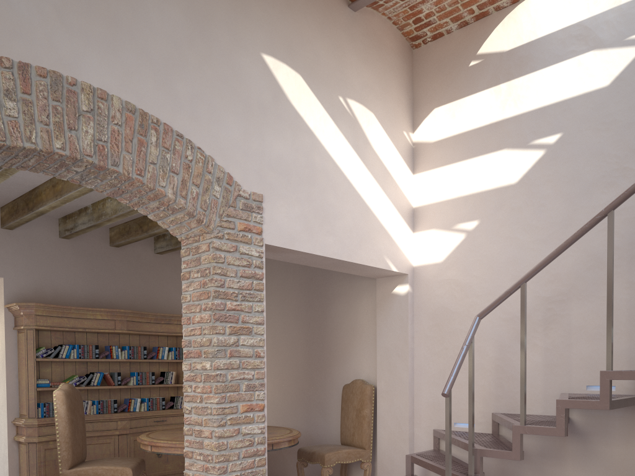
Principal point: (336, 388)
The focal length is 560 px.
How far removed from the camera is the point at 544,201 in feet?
14.9

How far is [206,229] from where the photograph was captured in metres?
3.67

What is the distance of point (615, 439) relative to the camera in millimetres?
4248

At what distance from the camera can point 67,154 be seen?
299 centimetres

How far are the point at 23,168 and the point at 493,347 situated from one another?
367 cm

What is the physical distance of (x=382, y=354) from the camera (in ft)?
18.3

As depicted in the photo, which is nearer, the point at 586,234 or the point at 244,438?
the point at 244,438

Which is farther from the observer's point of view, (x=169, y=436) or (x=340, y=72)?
(x=169, y=436)

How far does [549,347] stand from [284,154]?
256 centimetres

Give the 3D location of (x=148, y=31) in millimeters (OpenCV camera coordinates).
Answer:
(-1113, -2110, 3327)

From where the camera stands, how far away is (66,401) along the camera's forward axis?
15.1ft

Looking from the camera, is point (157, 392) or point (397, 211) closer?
point (397, 211)

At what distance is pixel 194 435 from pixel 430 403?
7.76ft

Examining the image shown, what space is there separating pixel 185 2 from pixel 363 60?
179cm

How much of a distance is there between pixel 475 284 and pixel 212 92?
8.63 feet

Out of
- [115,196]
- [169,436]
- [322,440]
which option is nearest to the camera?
[115,196]

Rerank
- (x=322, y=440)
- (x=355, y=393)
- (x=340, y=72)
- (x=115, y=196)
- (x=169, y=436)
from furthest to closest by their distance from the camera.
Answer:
(x=322, y=440), (x=355, y=393), (x=169, y=436), (x=340, y=72), (x=115, y=196)

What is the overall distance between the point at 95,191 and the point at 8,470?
110 inches

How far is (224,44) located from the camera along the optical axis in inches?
147

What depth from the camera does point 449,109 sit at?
5103 mm

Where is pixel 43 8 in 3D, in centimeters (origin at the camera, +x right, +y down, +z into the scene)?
(-151, -195, 289)

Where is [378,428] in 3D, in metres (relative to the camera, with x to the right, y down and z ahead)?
(0.42, 0.41, 5.65)

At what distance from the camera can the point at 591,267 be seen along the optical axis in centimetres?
433
